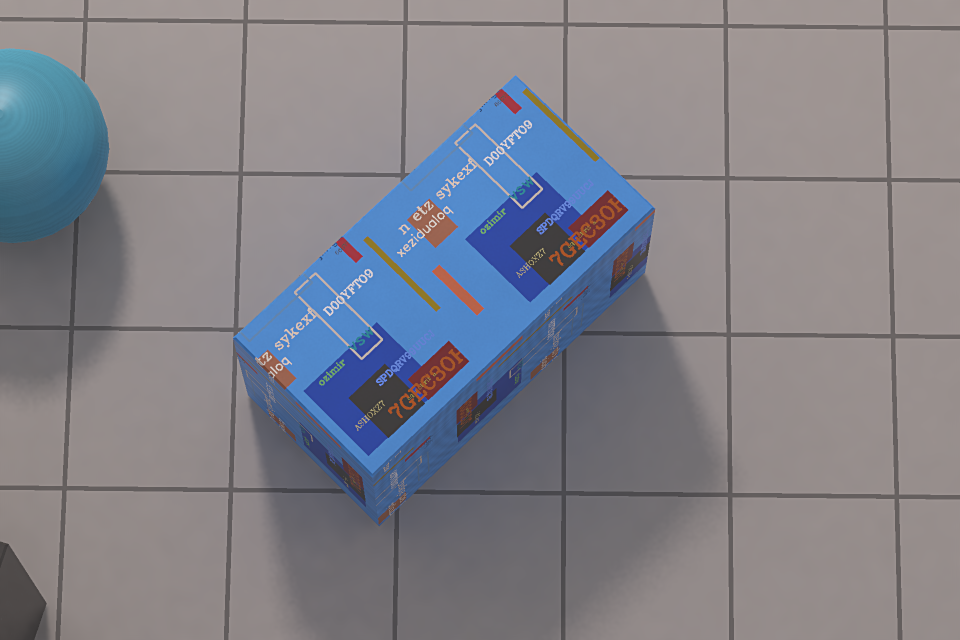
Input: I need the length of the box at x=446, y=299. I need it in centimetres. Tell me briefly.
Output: Looks like 14.5 centimeters.
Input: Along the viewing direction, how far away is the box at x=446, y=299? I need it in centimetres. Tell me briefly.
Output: 110.9 centimeters, roughly.
